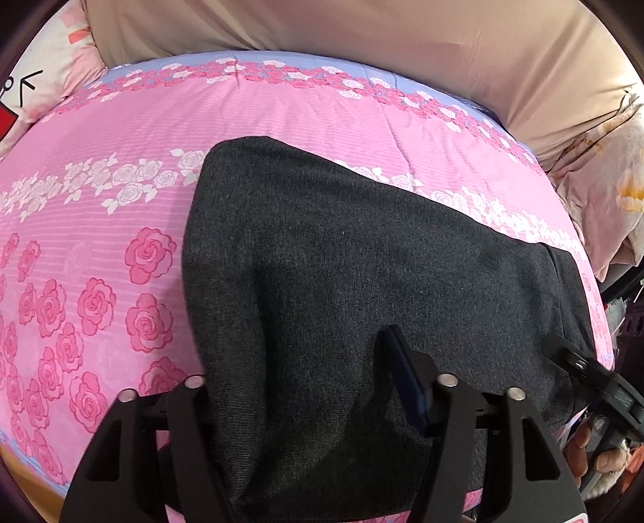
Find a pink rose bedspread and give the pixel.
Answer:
(101, 181)

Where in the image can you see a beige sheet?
[403, 48]

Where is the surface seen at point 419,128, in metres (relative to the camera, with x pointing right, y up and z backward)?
(0.130, 0.190, -0.279)

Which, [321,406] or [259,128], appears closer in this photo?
[321,406]

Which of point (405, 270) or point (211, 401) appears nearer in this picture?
point (211, 401)

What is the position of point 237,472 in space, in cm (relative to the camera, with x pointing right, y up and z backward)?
(-2.8, -6.6, -5.7)

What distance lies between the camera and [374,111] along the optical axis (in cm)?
26.9

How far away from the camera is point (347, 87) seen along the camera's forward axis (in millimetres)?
298

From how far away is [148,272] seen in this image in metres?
0.12

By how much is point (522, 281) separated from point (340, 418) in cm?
17.8

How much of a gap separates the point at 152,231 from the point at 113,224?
0.118 ft

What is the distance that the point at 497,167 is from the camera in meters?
0.30

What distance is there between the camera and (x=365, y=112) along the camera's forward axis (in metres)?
0.26

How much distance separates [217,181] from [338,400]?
135 millimetres

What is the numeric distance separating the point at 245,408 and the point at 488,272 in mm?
170

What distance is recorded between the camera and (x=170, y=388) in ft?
0.30

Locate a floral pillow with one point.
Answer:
[604,181]

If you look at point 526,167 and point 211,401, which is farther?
point 526,167

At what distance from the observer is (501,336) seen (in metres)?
0.12

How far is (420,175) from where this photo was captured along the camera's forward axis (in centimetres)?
21.6
